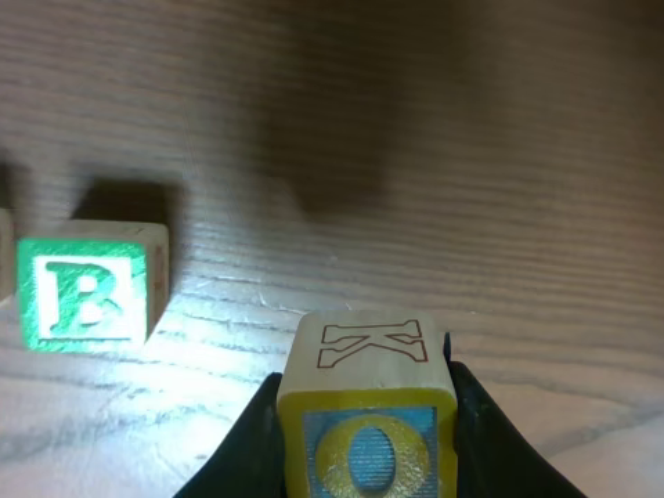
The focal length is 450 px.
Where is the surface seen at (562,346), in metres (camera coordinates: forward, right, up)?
(0.178, 0.094, -0.040)

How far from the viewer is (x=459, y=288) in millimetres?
166

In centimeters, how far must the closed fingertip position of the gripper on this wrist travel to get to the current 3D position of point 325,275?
6.8

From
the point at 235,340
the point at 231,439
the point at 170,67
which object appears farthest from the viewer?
the point at 235,340

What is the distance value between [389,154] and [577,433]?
0.482ft

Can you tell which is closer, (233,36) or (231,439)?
(231,439)

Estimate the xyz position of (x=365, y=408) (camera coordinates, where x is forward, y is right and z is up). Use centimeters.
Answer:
(7.3, 0.6, -2.6)

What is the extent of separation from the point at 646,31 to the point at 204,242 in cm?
17.5

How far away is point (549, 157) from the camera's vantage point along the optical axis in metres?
0.160

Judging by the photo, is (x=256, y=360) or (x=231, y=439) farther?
(x=256, y=360)

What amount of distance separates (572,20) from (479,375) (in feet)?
0.442

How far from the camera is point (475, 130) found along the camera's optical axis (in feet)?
0.506

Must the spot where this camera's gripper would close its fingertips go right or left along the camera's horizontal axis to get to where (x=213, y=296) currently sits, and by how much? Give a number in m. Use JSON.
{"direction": "left", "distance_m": 0.044}

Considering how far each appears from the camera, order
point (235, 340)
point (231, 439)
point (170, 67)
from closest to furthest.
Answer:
point (231, 439), point (170, 67), point (235, 340)

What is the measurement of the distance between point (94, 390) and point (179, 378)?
0.027m

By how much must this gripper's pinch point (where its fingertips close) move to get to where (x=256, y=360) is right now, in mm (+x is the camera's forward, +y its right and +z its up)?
(66, -31, -5)

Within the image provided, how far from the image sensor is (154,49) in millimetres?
135

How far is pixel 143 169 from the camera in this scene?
142 millimetres

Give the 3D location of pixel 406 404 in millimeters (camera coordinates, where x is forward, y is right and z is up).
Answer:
(73, 12, -25)

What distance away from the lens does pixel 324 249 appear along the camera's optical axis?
0.511ft

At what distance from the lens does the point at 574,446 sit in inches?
7.45

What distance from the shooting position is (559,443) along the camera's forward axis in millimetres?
188

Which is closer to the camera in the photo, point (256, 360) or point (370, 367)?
point (370, 367)

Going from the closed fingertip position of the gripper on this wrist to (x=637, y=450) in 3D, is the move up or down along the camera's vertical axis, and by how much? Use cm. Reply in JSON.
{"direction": "down", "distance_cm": 5.7}

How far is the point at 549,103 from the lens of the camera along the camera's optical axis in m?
0.156

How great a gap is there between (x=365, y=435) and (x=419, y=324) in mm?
27

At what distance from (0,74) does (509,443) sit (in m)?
0.158
